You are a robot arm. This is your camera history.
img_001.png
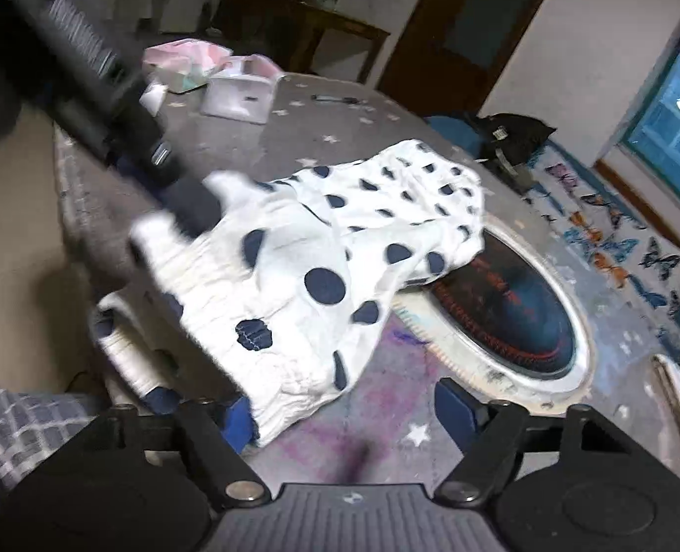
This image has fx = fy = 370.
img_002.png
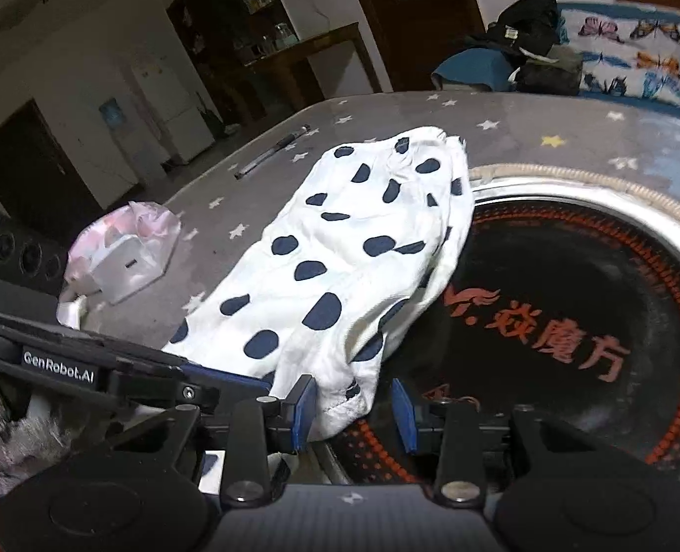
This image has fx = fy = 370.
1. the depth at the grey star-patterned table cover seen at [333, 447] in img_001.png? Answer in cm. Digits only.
17.8
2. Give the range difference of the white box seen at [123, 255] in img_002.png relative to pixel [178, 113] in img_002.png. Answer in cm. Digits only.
-355.7
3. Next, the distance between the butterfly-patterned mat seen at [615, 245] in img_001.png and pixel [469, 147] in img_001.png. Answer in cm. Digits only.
93.2
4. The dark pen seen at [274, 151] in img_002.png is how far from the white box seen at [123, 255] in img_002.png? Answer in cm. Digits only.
28.3
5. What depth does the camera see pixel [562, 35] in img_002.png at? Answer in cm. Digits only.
118.9
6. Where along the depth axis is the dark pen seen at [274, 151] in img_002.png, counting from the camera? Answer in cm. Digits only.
53.3
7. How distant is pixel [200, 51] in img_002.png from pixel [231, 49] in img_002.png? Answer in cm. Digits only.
67.5
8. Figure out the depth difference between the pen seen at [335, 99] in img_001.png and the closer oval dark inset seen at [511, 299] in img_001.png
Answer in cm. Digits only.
26.4
